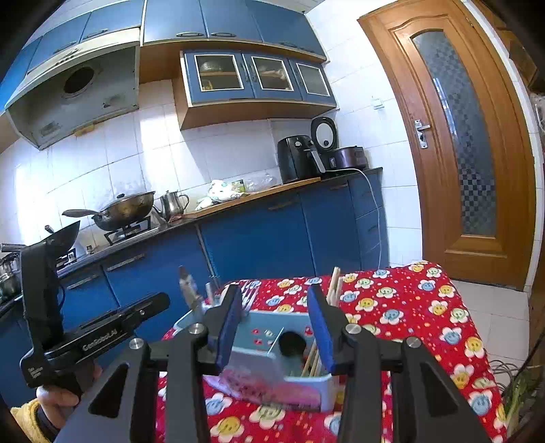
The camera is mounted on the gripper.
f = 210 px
Q: Relative to the camera, is point (428,215) farther off than point (287,116)? Reply YES or NO.
A: NO.
Q: How far from point (254,357) is point (335,295)? Tell me briefly.
A: Roughly 0.094 m.
Q: i need the depth for point (352,143)
Tell me briefly.
A: Depth: 1.387 m.
